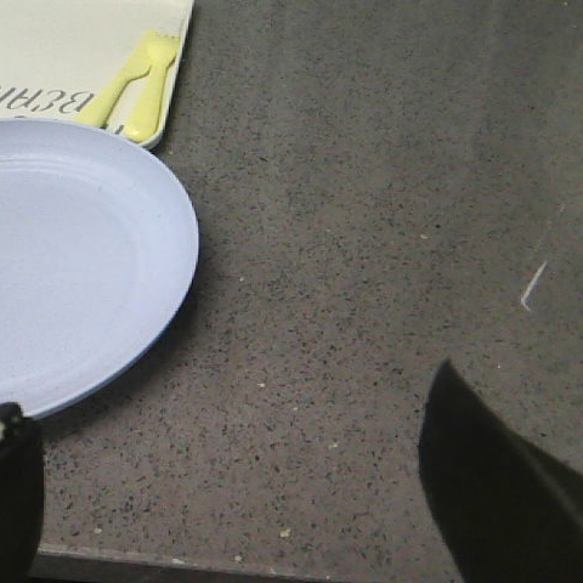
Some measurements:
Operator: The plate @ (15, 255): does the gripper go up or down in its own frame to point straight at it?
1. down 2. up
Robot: 1.
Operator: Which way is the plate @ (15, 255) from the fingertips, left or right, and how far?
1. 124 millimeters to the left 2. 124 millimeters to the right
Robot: 1.
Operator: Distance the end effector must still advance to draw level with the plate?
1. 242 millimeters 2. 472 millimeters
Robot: 1.
